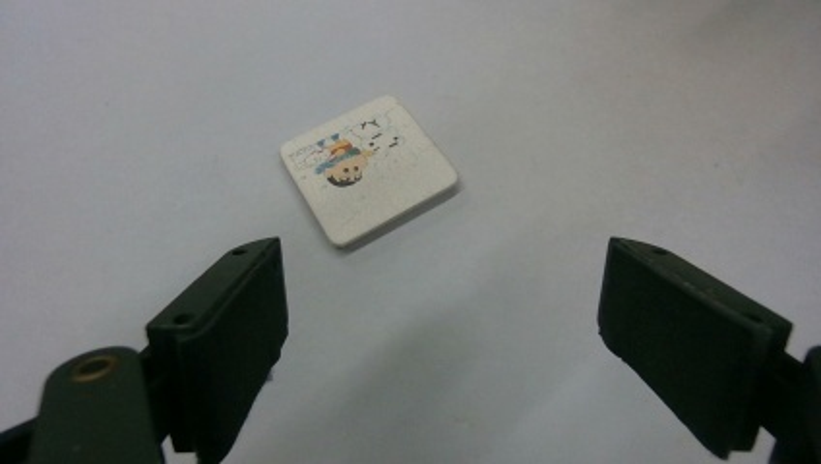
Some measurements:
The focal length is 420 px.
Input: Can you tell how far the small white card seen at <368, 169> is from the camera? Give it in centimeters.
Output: 18.2
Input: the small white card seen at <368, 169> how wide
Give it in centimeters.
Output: 6.1
